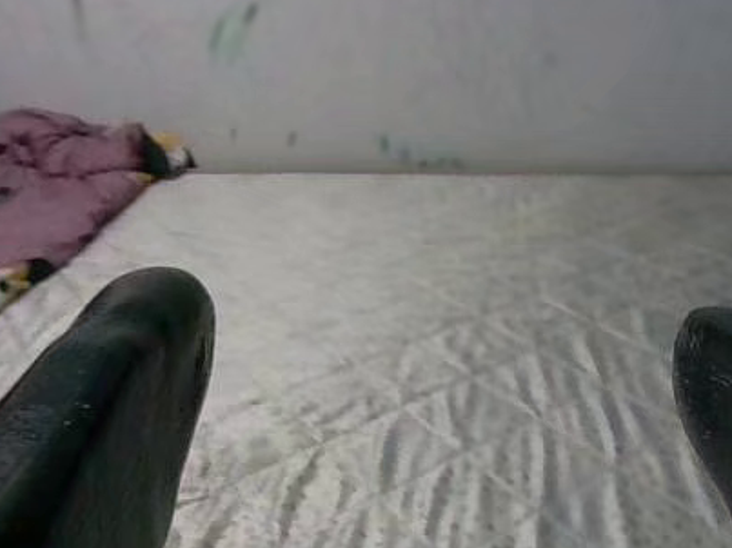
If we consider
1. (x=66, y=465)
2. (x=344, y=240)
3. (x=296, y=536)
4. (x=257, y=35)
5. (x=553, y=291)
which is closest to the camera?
(x=66, y=465)

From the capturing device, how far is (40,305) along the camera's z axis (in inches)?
40.32

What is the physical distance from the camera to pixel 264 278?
3.423 ft

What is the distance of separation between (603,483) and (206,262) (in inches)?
26.62

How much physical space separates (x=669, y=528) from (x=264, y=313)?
548 mm

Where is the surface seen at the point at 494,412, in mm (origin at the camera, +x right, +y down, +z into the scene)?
(129, 139, 733)

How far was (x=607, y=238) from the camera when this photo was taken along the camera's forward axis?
1.07 metres

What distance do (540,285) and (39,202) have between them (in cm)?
86.5

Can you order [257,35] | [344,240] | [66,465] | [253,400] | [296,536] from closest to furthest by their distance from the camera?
[66,465], [296,536], [253,400], [344,240], [257,35]

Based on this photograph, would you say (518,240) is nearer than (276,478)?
No

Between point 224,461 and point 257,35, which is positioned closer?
point 224,461

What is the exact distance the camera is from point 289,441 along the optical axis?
0.72 m

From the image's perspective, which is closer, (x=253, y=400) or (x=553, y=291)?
(x=253, y=400)

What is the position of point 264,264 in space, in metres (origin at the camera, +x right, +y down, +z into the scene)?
(-0.148, -0.015, 1.087)

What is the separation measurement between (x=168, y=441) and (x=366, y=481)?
59.6 centimetres

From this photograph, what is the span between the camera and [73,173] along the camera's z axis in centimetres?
139.8

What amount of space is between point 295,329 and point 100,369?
83.7 centimetres

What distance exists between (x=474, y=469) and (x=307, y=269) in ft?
1.54

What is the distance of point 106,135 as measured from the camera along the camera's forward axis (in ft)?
4.73

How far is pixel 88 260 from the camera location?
1.14 m

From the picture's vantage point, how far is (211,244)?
116.5 centimetres

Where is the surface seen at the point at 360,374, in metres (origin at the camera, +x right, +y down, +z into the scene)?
(-0.006, 0.110, 0.811)

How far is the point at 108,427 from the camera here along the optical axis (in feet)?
0.23
